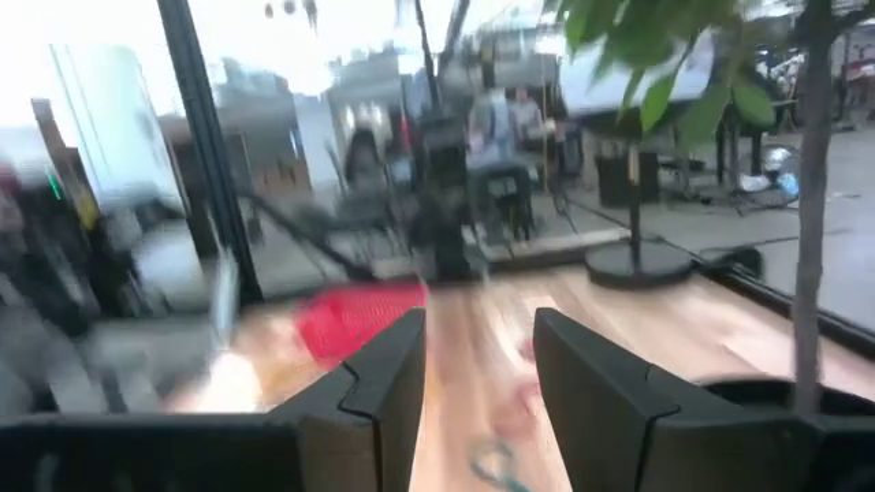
Given the gripper's current pointing direction, how far ahead of the fingertips is the plant pot at (755, 394)?
Options: 12.0cm | 7.9cm
-> 12.0cm
alignment move for the plant pot at (755, 394)?
Options: right: 17.7cm / down: 11.7cm | left: 17.7cm / down: 11.7cm | left: 17.7cm / up: 11.7cm | right: 17.7cm / up: 11.7cm
-> right: 17.7cm / down: 11.7cm
